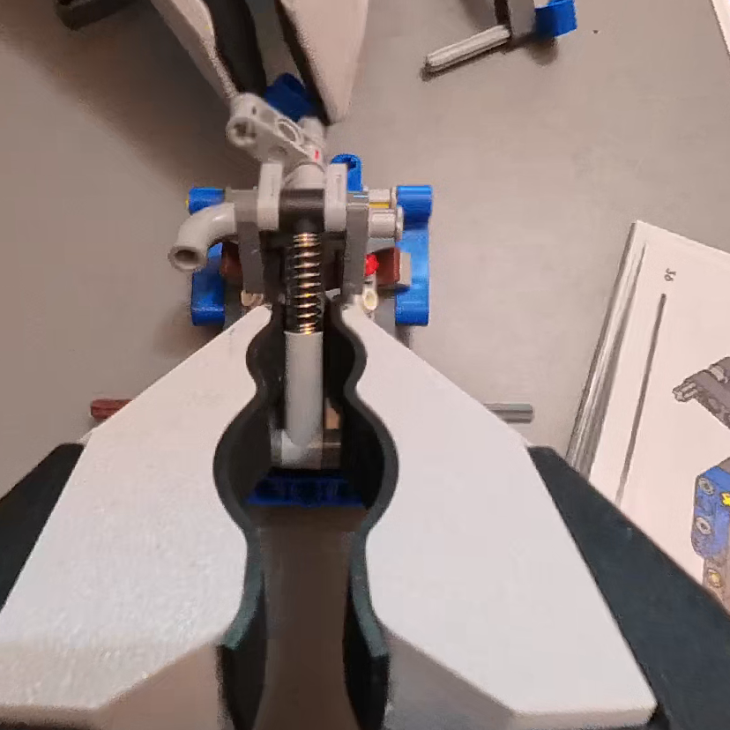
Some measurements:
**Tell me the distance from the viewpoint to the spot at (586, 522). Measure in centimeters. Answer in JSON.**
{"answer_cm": 8.5}

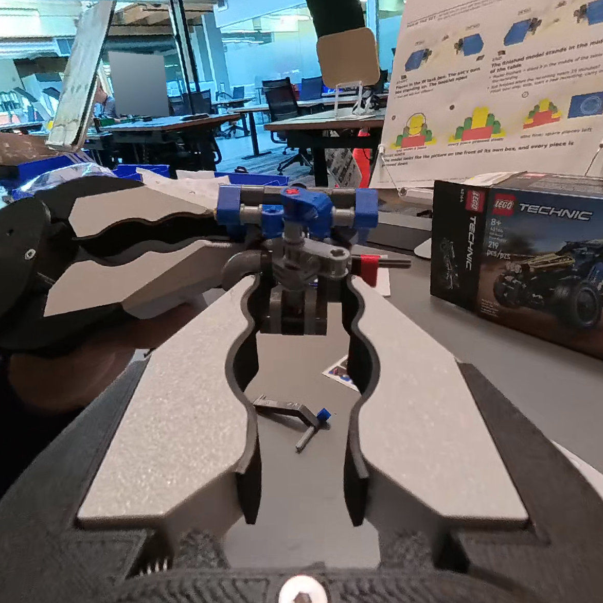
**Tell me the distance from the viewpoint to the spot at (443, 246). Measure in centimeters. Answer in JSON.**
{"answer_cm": 46.8}

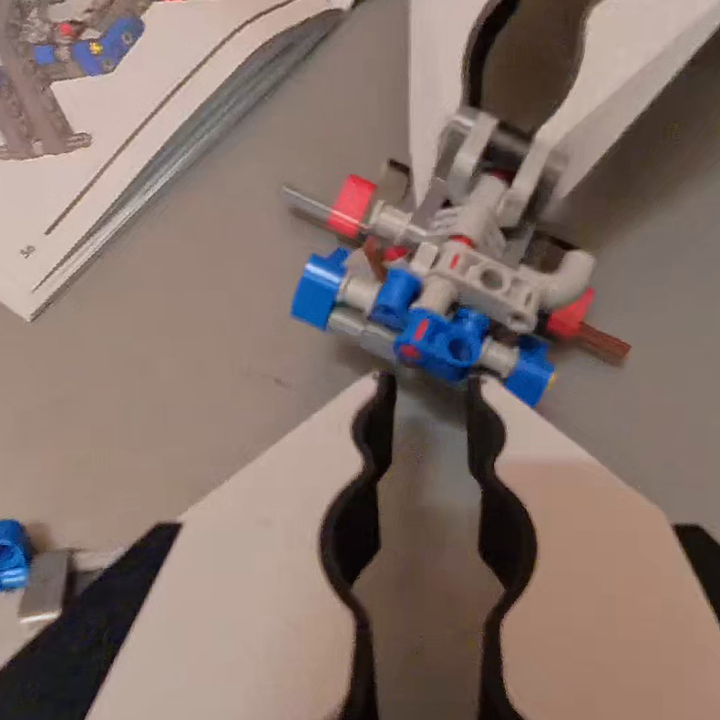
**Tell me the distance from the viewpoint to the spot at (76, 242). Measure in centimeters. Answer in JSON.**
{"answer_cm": 20.0}

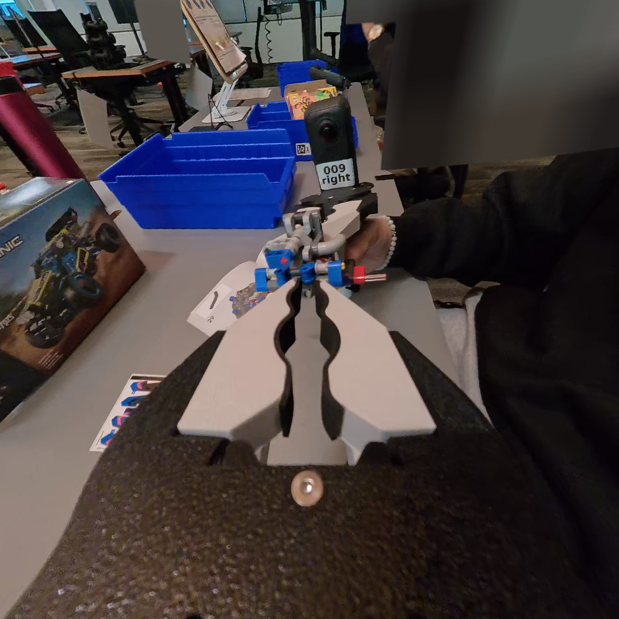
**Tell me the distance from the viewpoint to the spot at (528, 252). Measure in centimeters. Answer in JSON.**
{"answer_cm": 33.7}

